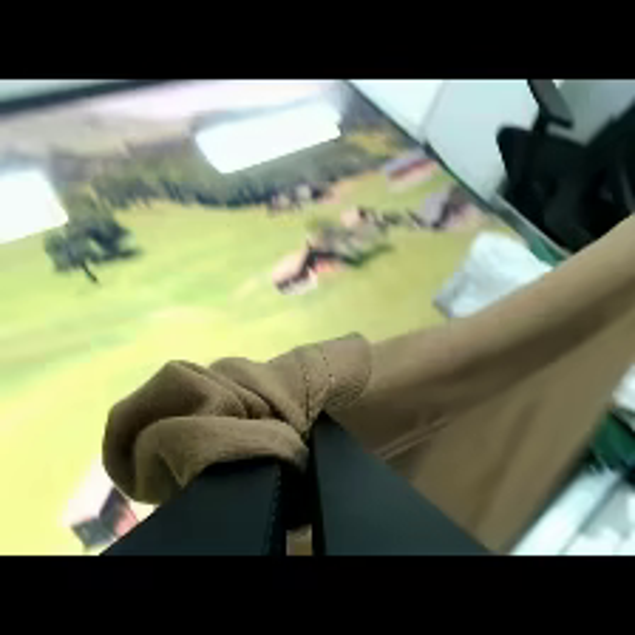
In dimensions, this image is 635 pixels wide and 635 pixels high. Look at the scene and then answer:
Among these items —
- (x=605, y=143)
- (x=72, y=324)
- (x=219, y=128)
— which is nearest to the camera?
(x=72, y=324)

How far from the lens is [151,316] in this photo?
0.82 meters

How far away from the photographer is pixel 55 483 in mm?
669

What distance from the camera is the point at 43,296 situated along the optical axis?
786mm

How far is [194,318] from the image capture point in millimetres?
837

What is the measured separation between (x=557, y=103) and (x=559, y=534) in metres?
1.19

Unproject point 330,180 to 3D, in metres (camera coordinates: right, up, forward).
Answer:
(0.055, 0.238, 1.091)

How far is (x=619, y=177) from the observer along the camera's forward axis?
1695mm

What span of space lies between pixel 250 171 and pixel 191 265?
231 mm

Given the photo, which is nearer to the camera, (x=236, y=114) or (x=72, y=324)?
(x=72, y=324)

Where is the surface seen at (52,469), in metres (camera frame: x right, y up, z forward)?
(-0.241, -0.140, 0.675)

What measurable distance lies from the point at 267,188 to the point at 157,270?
0.26m

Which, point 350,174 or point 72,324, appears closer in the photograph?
point 72,324

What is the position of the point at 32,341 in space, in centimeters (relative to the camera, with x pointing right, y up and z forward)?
(-29.0, -1.5, 74.9)

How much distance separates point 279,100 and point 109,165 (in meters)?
0.37

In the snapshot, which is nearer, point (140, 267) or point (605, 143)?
point (140, 267)

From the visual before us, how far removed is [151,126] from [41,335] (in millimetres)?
430

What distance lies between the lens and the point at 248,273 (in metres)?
0.91

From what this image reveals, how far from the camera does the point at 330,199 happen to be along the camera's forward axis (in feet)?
3.46

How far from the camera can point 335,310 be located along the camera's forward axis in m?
0.92

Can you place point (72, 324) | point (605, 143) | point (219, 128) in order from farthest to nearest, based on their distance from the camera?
1. point (605, 143)
2. point (219, 128)
3. point (72, 324)

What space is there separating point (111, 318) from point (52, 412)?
0.457 feet

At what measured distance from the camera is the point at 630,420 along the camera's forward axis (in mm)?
859
